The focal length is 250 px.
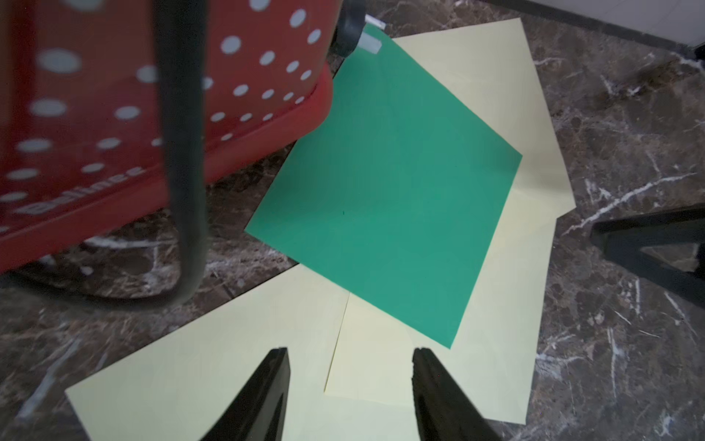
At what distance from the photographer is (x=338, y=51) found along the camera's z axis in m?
0.176

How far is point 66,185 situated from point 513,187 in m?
0.307

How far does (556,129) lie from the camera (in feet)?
0.871

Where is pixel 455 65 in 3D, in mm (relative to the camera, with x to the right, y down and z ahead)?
(99, -136, 231)

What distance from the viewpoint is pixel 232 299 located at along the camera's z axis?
0.165 meters

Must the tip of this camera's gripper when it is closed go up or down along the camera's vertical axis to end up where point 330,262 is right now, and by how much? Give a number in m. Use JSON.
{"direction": "up", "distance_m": 0.021}

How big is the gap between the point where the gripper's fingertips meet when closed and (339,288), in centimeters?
9.1

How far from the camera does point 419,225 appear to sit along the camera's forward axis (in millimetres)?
209

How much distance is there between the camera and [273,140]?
15.2 centimetres

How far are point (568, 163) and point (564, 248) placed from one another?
88 mm

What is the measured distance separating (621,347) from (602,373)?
39 mm

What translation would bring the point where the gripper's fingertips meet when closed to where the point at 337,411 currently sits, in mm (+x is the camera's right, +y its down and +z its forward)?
(-9, 80, 84)

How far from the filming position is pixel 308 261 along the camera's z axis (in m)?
0.180

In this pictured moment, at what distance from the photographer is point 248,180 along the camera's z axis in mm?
172

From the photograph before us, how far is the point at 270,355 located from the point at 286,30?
0.106m

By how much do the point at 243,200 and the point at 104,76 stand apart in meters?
0.110

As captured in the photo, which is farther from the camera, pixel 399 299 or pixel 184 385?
pixel 399 299

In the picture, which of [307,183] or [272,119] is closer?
[272,119]

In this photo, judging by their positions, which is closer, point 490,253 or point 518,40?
point 490,253

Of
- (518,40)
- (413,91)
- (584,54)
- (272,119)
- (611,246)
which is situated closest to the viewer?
(272,119)

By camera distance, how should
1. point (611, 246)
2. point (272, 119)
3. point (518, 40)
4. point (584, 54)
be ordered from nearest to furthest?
1. point (272, 119)
2. point (611, 246)
3. point (518, 40)
4. point (584, 54)

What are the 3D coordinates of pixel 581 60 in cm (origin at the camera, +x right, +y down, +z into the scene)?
(26.9, -17.3, 28.5)

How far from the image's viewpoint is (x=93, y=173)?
9.5 centimetres

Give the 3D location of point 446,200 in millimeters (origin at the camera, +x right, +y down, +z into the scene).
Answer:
(86, -17, 219)

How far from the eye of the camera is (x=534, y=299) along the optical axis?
9.49 inches

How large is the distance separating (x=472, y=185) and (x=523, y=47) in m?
0.158

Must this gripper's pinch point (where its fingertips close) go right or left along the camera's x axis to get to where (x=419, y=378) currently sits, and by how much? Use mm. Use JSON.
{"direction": "right", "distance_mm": 26}
